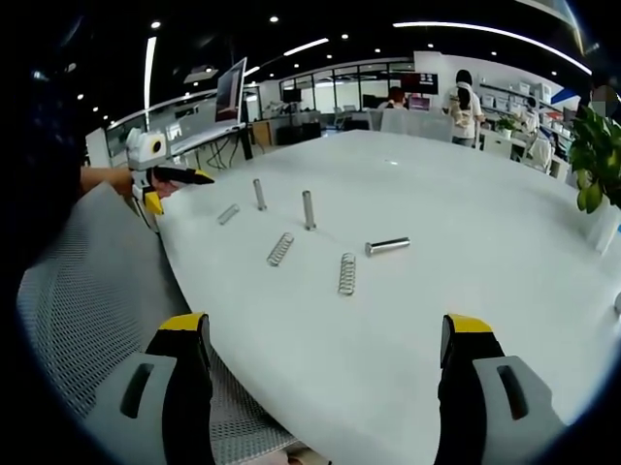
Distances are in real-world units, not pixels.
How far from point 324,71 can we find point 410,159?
5.438m

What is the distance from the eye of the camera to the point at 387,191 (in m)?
0.396

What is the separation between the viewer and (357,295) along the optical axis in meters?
0.198

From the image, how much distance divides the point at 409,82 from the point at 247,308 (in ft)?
13.594

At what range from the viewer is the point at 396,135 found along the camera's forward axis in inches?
41.34

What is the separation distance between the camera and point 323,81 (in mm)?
4482

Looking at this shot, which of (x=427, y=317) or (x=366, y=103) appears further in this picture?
(x=366, y=103)

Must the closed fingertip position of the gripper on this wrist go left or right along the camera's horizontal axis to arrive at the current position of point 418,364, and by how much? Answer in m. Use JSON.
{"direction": "right", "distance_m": 0.077}

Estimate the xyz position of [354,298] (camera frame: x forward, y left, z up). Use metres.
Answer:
(0.196, -0.036, -0.069)

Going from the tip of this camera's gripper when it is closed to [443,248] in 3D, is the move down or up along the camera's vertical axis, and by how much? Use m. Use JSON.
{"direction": "up", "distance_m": 0.037}

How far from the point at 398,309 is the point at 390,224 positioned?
0.149m

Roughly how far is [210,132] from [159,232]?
475 millimetres

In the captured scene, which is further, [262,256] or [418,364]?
[262,256]

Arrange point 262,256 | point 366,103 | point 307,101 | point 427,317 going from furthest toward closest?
point 307,101 > point 366,103 > point 262,256 > point 427,317

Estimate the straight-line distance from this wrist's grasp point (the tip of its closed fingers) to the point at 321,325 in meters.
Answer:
0.055

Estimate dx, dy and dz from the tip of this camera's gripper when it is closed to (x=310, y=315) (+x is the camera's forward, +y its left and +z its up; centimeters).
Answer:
(6.0, 1.3, -2.0)

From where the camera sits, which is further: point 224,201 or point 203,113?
point 203,113

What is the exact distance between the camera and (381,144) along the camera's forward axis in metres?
0.798

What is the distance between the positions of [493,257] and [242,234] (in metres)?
0.379

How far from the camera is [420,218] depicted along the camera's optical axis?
30.2 centimetres

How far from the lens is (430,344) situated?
140mm

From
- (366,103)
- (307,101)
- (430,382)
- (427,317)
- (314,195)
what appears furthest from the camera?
(307,101)

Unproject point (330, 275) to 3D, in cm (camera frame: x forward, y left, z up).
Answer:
(22.5, -1.3, -5.1)

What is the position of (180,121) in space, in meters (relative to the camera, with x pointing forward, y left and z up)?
(4.034, 3.693, 2.902)

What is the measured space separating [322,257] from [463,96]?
2.352 metres

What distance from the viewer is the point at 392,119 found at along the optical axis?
3.594ft

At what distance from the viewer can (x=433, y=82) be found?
8.037ft
